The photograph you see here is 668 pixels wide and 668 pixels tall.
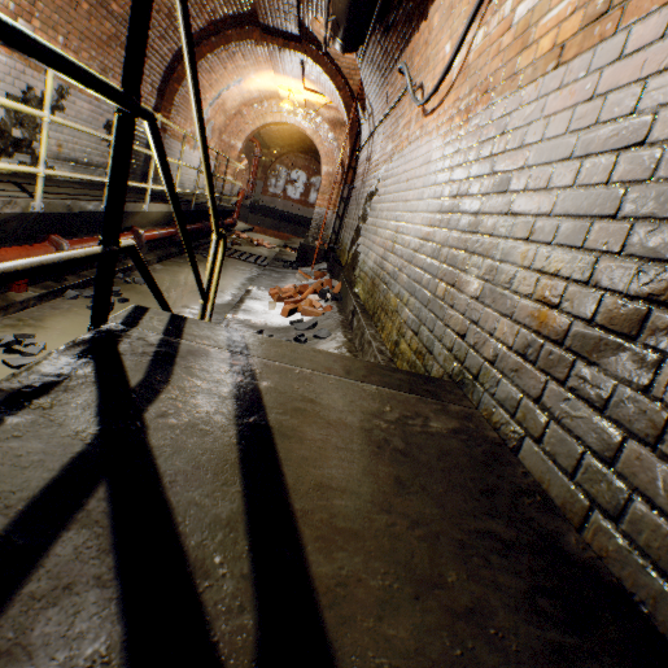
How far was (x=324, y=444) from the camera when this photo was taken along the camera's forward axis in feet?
3.53

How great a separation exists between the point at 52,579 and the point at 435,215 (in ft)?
8.57

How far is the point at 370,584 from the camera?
0.71 m

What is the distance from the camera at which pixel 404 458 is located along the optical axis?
3.67 ft

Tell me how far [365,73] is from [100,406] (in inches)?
303

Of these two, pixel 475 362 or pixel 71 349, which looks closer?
pixel 71 349

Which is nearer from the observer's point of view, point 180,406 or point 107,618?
point 107,618

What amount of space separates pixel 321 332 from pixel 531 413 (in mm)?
3005

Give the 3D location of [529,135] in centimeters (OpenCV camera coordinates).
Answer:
(79, -80, 166)

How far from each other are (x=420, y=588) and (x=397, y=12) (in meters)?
5.57

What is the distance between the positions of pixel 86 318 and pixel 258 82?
1094 cm

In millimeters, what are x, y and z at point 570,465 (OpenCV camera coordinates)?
(597, 329, 1086)

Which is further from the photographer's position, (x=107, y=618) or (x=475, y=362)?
(x=475, y=362)

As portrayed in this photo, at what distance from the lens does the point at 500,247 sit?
172 cm

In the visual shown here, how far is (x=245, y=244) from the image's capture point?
12.3m

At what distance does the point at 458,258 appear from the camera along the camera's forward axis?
2.13 metres

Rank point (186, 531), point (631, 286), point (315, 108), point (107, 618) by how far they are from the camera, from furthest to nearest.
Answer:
point (315, 108) > point (631, 286) > point (186, 531) > point (107, 618)

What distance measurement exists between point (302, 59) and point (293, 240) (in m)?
8.31

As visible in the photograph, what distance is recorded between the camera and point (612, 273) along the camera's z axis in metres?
1.08

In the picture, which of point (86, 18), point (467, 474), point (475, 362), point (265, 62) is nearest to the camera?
point (467, 474)

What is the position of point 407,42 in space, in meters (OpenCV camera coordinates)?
(0.80, -3.19, 4.42)

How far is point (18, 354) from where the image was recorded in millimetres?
2978

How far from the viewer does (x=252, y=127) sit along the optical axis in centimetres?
1441
